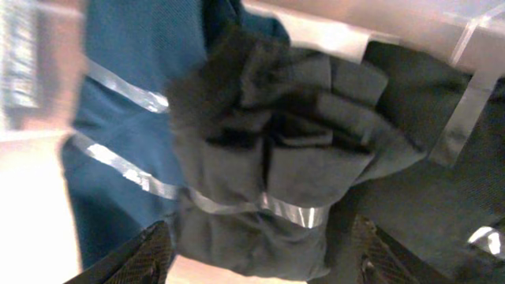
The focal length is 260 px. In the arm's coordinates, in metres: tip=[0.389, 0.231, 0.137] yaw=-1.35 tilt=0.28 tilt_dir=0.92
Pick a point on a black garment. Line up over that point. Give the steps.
Black garment: at (282, 134)
Spot straight below the gripper: (266, 185)
Offset right in the picture: about 0.008 m
Offset up in the picture: about 0.028 m
Picture right, in the arm's axes = (cos(yaw), sin(yaw)) = (cos(-1.35), sin(-1.35)) = (0.219, -0.976)
Picture up, in the arm's axes = (-sin(yaw), cos(yaw)) = (0.976, 0.219)
Move = offset right * picture right + offset up * picture up = 0.008 * (0.219, -0.976) + 0.028 * (0.976, 0.219) = (0.029, -0.002) m
New position = tip + move = (0.389, 0.231) + (0.029, -0.002) = (0.418, 0.229) m
Length of the move = sqrt(0.029^2 + (-0.002)^2) = 0.029 m
Lined up before moving (within 0.02 m)? 0.029 >= 0.02, so no
